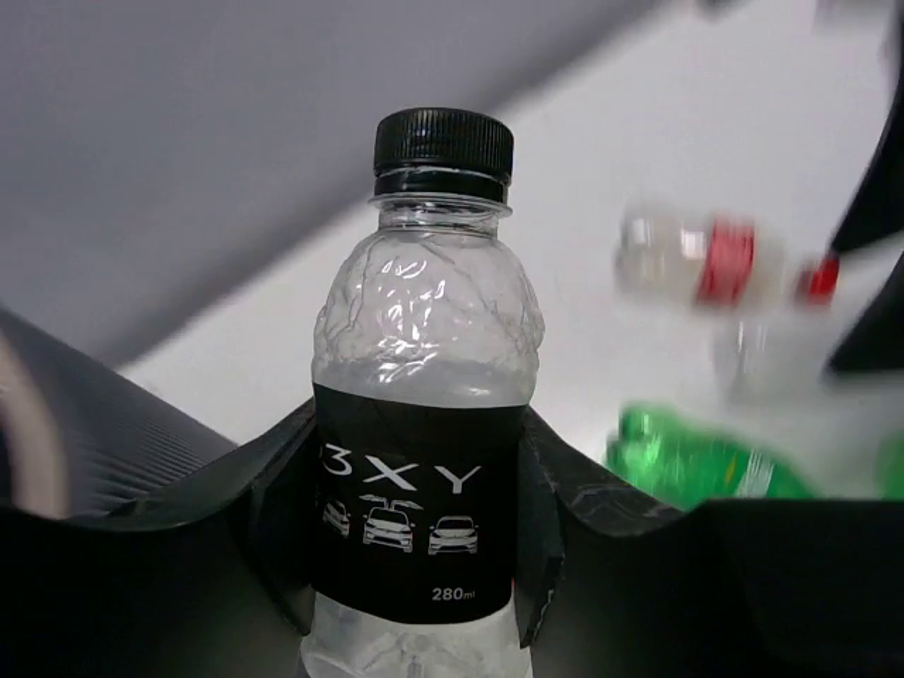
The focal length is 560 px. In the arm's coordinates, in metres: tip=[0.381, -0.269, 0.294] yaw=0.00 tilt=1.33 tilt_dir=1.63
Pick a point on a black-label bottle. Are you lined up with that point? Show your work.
Black-label bottle: pixel (424, 353)
Spot straight below the gripper: (421, 406)
Error right in the image ≈ 0.013 m
Error up in the image ≈ -0.005 m (measured parallel to the ground, though from here the point appears above the landing spot)
Image right, in the arm's axes = (cos(yaw), sin(yaw)) = (cos(0.00), sin(0.00)) = (1.000, 0.000)
Image up, in the arm's axes = (-sin(yaw), cos(yaw)) = (0.000, 1.000)
Move = error right * image right + error up * image up = 0.013 * (1.000, 0.000) + (-0.005) * (0.000, 1.000) = (0.013, -0.005) m
New position = tip + move = (0.381, -0.269) + (0.013, -0.005) = (0.394, -0.274) m
Length of the move = sqrt(0.013^2 + (-0.005)^2) = 0.014 m
Lined up (within 0.02 m)? 0.014 < 0.02, so yes
